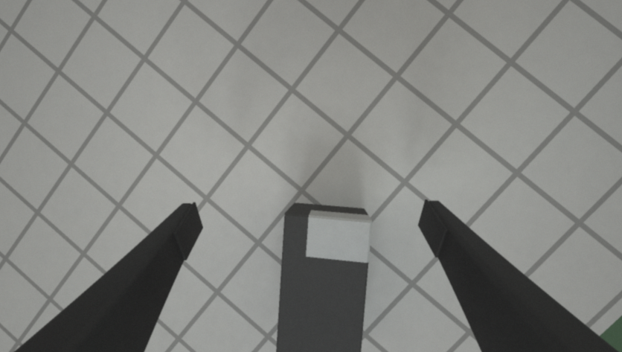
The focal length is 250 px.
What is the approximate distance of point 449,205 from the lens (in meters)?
0.12

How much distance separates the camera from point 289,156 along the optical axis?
0.428 feet

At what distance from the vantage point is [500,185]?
122mm

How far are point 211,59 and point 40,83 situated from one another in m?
0.10

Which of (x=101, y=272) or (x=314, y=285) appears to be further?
(x=101, y=272)

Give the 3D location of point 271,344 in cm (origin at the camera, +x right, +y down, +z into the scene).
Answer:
(-2.2, 9.2, 13.7)

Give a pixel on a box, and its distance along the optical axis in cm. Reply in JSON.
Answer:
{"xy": [323, 280], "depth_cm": 10.4}

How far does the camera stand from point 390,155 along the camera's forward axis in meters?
0.13

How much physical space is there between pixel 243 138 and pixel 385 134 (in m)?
0.07

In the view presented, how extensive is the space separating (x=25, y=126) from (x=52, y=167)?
28mm

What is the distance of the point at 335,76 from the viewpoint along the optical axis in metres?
0.13

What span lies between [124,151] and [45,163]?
5.0 cm

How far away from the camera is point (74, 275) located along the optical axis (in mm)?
146

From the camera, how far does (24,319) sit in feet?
0.49

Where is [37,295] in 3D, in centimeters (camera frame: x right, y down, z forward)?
(-16.3, 7.1, 14.9)

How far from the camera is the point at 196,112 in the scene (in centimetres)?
13.4

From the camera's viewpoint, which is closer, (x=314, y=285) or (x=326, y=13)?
(x=314, y=285)

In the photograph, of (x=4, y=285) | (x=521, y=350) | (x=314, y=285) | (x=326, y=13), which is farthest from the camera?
(x=4, y=285)
